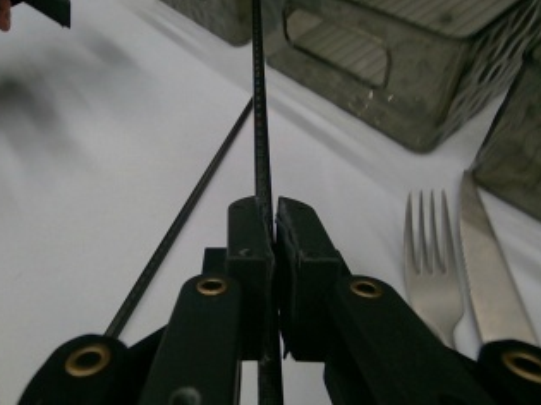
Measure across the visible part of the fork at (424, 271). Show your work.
Physical size ≈ 2.4 cm
Endpoints: (405, 274), (456, 267)
Size in the image = √((456 - 405)² + (274 - 267)²) = 51 px
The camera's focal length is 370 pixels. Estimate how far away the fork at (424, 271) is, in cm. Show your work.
Depth = focal length · physical size / size in the image = 370 · 2.4 / 51 = 17.4 cm
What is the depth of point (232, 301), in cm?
6.4
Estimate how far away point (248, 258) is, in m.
0.073
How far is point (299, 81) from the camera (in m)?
0.276
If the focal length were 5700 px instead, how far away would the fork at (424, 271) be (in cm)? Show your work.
Depth = focal length · physical size / size in the image = 5700 · 2.4 / 51 = 268.2 cm
